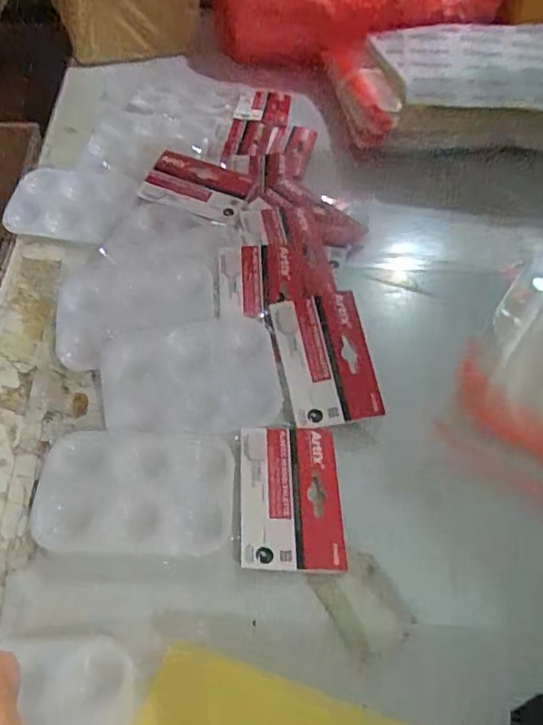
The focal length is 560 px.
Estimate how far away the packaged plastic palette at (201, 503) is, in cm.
36.0
